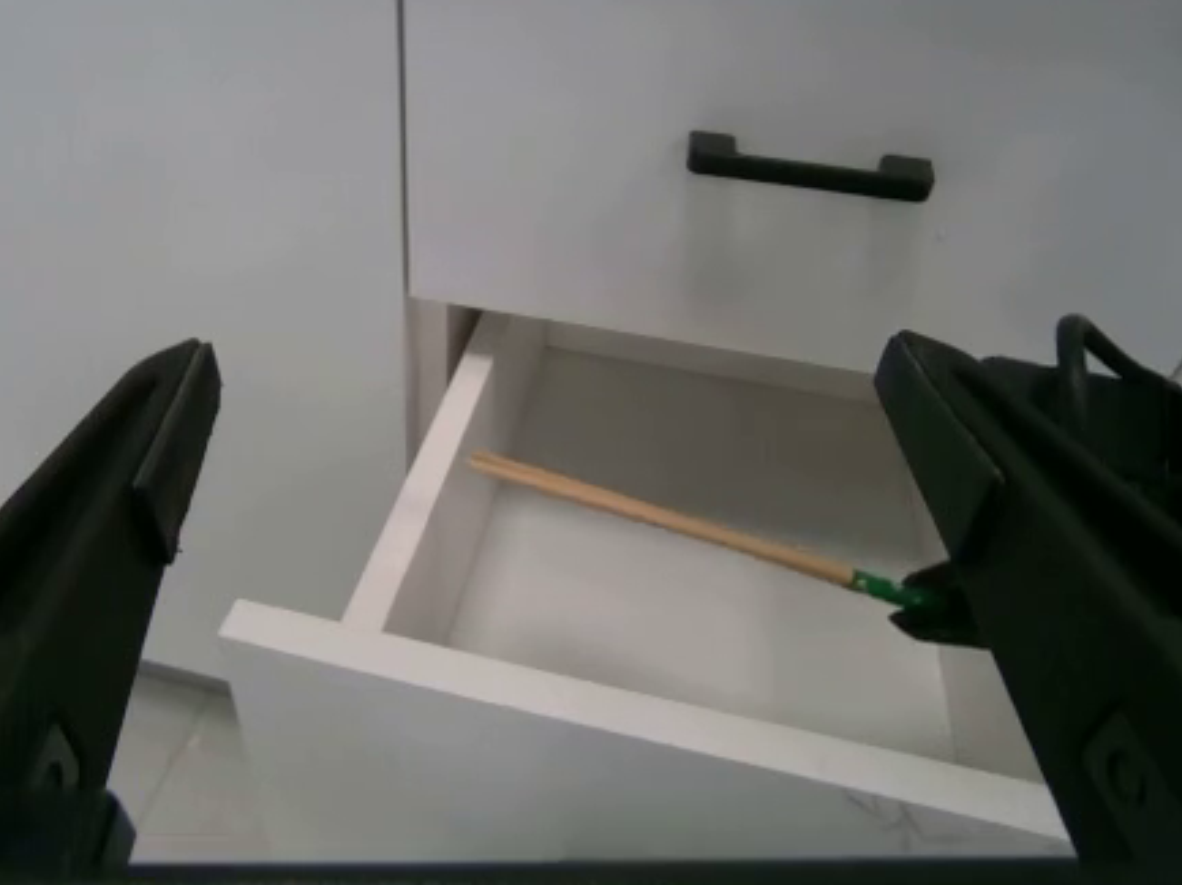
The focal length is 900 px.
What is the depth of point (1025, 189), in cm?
38.0
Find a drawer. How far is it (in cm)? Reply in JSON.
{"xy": [586, 690], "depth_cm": 31.3}
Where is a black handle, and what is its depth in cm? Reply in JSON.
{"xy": [902, 181], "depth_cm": 37.1}
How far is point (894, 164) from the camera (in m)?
0.377
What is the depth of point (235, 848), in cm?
76.8
